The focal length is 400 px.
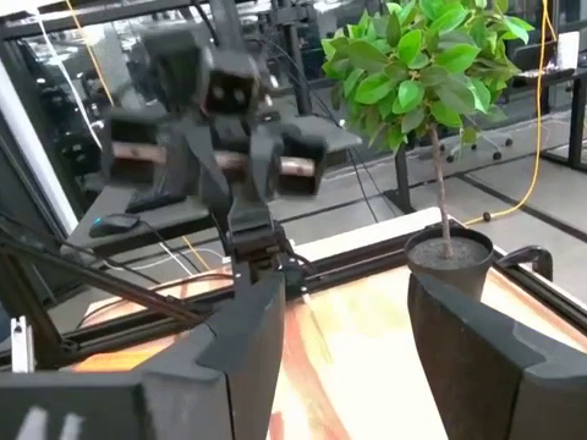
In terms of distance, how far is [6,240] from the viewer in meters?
0.575

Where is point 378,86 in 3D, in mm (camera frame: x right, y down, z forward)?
(86, -134, 393)

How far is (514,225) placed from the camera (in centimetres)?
240.2

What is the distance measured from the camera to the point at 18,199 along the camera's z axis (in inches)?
117.21

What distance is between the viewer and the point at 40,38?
334.5cm

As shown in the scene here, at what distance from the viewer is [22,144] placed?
10.192ft

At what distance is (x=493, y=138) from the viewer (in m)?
3.582

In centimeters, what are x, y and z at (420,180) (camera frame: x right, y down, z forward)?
(108.1, -33.8, 332.8)

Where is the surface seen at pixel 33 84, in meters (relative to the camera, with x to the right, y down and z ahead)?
(-2.168, -1.131, 3.422)

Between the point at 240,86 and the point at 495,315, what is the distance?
30.4 centimetres

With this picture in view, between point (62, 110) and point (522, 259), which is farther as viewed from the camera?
point (62, 110)

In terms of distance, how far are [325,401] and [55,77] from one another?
3881 mm

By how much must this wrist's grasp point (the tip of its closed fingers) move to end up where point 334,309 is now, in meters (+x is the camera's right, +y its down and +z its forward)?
(0.052, 0.128, 0.538)

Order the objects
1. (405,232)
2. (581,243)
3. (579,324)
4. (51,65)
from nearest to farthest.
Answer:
(579,324) → (405,232) → (581,243) → (51,65)

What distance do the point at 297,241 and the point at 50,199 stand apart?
6.586ft

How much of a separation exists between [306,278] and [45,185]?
317.9cm

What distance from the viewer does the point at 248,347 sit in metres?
0.067

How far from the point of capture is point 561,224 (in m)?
2.285

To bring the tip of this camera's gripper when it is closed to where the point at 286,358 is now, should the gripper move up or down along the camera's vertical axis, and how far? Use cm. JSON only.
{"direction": "down", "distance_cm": 17.9}

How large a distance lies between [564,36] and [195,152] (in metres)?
2.953

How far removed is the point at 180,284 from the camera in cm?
82.9

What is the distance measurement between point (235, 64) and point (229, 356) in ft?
1.048

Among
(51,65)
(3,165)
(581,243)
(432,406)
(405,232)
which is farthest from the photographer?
(51,65)

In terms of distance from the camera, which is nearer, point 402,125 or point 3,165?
point 402,125

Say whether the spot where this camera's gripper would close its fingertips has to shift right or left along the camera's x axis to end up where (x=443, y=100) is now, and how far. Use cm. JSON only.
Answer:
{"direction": "right", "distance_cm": 13.3}

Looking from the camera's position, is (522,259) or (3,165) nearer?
(522,259)

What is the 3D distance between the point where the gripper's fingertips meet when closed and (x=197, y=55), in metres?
0.301
